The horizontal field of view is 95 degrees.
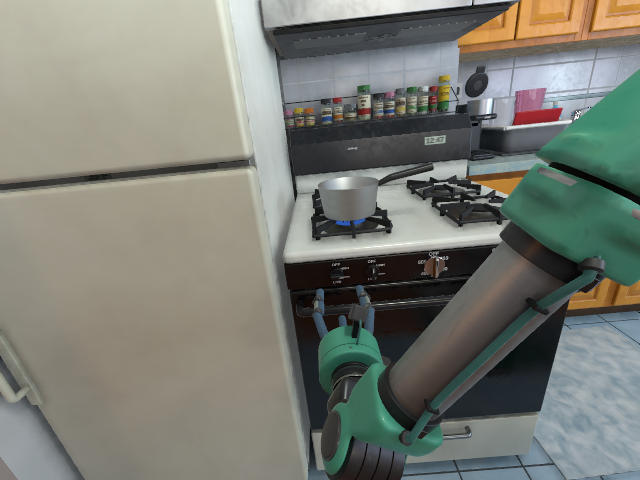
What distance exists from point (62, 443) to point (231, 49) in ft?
3.818

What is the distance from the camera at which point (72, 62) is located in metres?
0.507

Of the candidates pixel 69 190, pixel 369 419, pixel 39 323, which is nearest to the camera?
pixel 369 419

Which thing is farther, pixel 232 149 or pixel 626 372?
pixel 626 372

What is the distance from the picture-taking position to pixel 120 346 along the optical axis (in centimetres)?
73.7

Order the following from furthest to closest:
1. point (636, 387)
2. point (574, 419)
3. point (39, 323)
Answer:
point (636, 387) > point (574, 419) > point (39, 323)

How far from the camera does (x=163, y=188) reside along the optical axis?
59.1 cm

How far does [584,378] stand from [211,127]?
5.898 feet

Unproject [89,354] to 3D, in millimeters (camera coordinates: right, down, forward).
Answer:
(-582, 289, 745)

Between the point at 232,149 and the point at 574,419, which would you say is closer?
the point at 232,149

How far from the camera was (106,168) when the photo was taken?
0.575m

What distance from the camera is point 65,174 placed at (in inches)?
22.79

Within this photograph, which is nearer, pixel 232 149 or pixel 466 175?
pixel 232 149

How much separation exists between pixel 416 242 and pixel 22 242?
0.876 metres

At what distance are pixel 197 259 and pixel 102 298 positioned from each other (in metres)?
0.254

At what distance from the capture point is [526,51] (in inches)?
59.75

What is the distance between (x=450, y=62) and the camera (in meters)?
1.258

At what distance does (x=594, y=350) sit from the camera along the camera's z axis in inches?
57.68

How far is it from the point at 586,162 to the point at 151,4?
0.626m

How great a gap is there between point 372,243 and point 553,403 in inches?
46.84

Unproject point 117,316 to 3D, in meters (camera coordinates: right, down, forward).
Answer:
(-0.483, 0.182, 0.703)

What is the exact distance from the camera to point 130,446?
876mm

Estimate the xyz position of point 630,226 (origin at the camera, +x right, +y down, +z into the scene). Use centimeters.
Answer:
(17.8, -0.8, 16.9)
